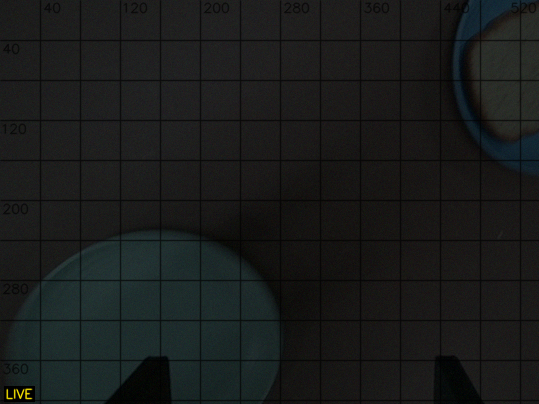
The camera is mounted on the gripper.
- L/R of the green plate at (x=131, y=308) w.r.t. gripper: Left.
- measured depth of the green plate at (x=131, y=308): 35.8 cm.
